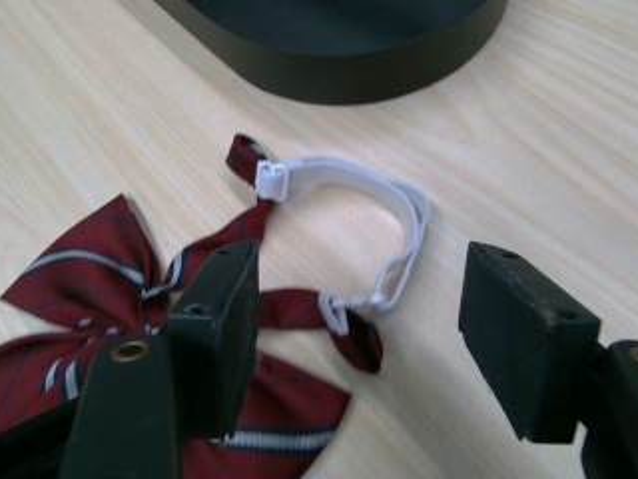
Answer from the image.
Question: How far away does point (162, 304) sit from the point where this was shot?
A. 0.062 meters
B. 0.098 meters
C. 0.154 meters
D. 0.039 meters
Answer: C. 0.154 meters

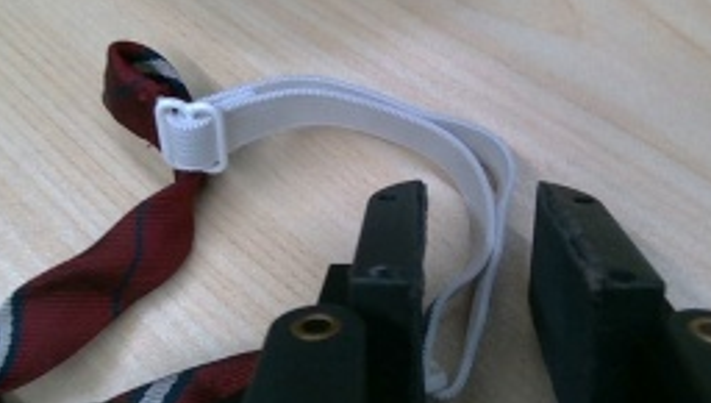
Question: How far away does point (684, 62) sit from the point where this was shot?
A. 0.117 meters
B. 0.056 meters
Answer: A. 0.117 meters

